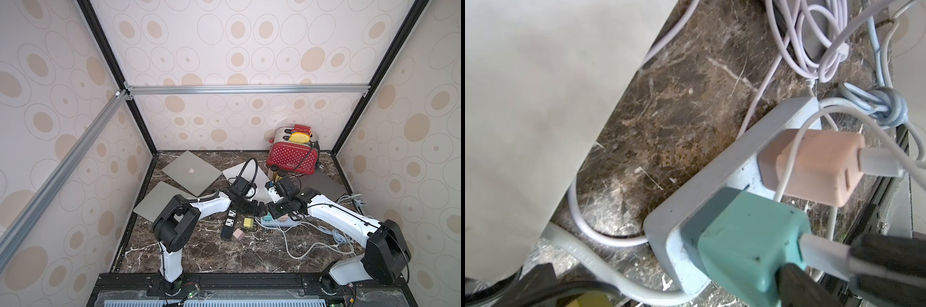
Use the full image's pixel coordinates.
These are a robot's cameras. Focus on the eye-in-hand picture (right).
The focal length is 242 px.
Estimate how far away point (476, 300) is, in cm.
10.2
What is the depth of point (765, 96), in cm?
21.1
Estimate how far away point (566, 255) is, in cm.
12.3
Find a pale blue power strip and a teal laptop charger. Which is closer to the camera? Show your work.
Pale blue power strip: pixel (695, 201), depth ~ 13.5 cm
Teal laptop charger: pixel (747, 249), depth ~ 9.8 cm
Comparison: 9.8 < 13.5
Closer: teal laptop charger
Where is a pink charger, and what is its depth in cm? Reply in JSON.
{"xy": [811, 168], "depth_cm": 13.5}
